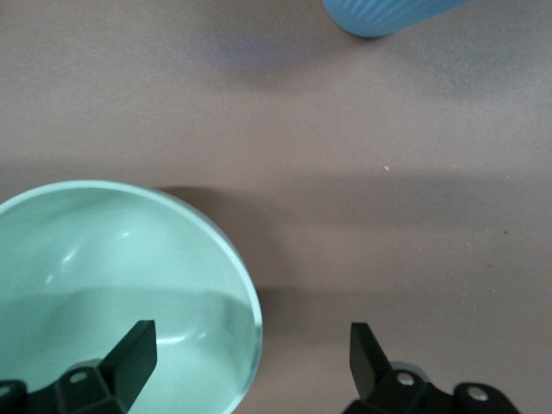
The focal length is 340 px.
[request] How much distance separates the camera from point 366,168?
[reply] 0.185 m.
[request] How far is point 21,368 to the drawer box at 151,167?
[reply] Not in view.
